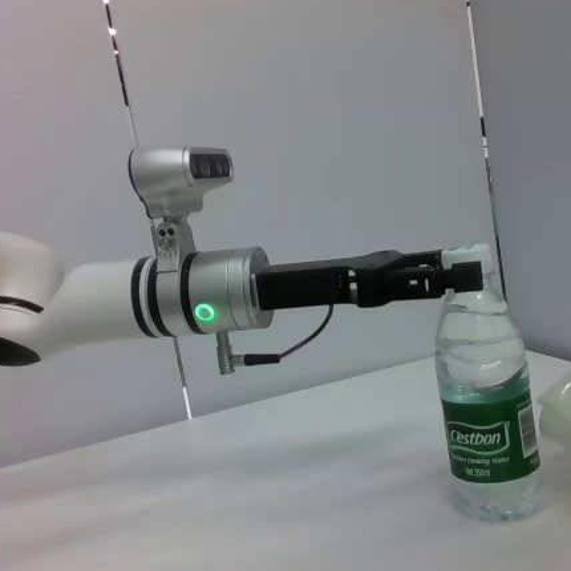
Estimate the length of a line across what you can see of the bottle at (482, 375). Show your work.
Actual size ≈ 17.8 cm
Edges: (467, 246), (500, 520)
Apparent size = √((500 - 467)² + (520 - 246)²) = 276 px
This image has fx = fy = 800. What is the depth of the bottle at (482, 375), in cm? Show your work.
Depth = focal length × actual size / apparent size = 800 × 17.8 / 276 = 51.6 cm
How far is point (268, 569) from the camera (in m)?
0.508
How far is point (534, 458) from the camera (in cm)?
52.4
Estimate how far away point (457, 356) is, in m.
0.512
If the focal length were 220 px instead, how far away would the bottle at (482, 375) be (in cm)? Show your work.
Depth = focal length × actual size / apparent size = 220 × 17.8 / 276 = 14.2 cm
